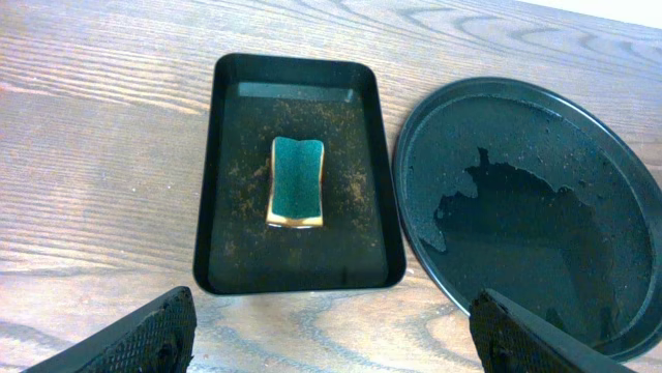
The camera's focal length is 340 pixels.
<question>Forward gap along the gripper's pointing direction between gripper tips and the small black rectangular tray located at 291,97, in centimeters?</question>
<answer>35 cm</answer>
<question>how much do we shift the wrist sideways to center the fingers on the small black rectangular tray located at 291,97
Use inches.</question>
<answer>left by 2 in</answer>
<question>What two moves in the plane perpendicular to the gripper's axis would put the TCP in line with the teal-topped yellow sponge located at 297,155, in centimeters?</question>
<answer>left by 4 cm and down by 5 cm</answer>
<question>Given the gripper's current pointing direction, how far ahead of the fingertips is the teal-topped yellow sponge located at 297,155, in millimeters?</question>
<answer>255 mm</answer>
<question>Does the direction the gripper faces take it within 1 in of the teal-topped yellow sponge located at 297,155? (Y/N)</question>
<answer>N</answer>
